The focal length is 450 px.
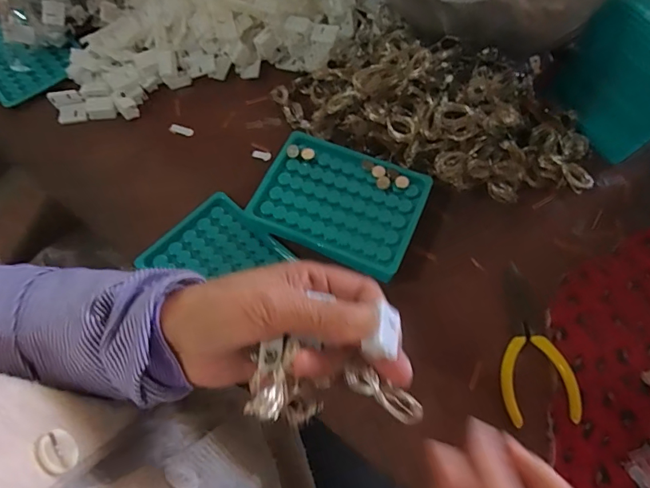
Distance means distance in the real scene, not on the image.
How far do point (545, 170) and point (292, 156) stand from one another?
0.22 metres

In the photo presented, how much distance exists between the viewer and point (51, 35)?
0.49 metres

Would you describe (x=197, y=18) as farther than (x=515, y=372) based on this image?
Yes

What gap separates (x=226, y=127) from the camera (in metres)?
0.45

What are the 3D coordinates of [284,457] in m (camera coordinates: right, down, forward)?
(-0.037, 0.193, 0.407)

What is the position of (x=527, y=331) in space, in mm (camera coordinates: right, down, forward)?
(155, 67, 335)

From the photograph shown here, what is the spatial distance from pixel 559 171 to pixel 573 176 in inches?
0.50

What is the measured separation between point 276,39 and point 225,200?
7.17 inches

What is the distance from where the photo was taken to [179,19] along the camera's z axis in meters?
0.45

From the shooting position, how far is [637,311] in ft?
1.09

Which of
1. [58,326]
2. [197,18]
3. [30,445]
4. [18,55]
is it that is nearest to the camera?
[30,445]

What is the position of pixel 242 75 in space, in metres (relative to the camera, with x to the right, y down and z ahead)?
(-0.085, -0.175, 0.471)

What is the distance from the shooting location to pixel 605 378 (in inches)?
12.36

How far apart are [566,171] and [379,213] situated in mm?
172

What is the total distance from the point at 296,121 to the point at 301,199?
0.327ft

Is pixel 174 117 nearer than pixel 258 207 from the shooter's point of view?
No

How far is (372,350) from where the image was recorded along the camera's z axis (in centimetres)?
24.1

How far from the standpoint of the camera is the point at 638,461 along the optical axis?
29.5cm

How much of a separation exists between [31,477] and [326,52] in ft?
1.33

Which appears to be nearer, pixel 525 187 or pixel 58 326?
pixel 58 326

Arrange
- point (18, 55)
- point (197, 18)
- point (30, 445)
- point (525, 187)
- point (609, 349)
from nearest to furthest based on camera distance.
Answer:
point (30, 445)
point (609, 349)
point (525, 187)
point (197, 18)
point (18, 55)

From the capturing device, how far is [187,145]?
0.45m

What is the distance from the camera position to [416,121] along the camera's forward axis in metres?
0.37
